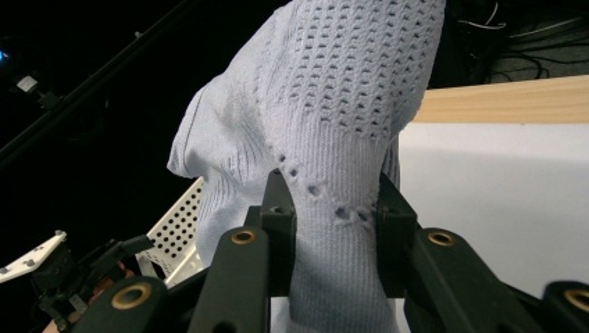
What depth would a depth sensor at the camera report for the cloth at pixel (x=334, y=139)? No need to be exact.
8 centimeters.

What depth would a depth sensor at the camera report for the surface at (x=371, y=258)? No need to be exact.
8 centimeters.

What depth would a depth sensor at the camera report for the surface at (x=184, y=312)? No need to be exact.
6 centimeters.

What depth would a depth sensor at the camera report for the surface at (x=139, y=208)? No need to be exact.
113 centimeters.

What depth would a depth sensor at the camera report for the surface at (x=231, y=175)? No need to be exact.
13 centimeters.

